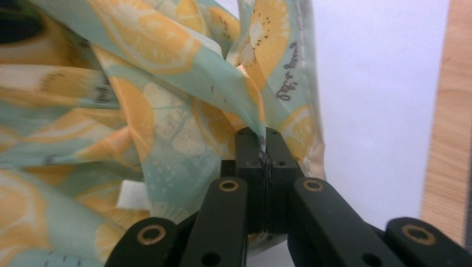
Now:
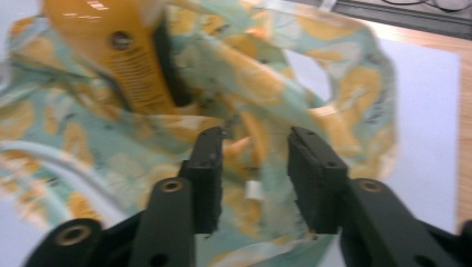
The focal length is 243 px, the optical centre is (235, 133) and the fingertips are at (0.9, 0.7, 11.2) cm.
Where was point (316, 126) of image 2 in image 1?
[213, 94]
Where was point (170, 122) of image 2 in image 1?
out of view
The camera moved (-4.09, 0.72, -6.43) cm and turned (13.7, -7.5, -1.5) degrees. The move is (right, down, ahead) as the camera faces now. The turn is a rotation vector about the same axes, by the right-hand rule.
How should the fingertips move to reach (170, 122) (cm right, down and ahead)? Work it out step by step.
Match in image 1: out of view, so can't triangulate
Depth ≈ 17.3 cm
Right of the camera = (x - centre x) * depth / focal length = (170 - 235) * 17.3 / 243 = -4.6 cm
Down from the camera = (y - centre y) * depth / focal length = (122 - 133) * 17.3 / 243 = -0.8 cm
Offset = (right, down, depth) - fingertips = (-4.6, -0.8, 17.3) - (0.9, 0.7, 11.2) = (-5.5, -1.5, 6.1) cm
Between the fingers? no
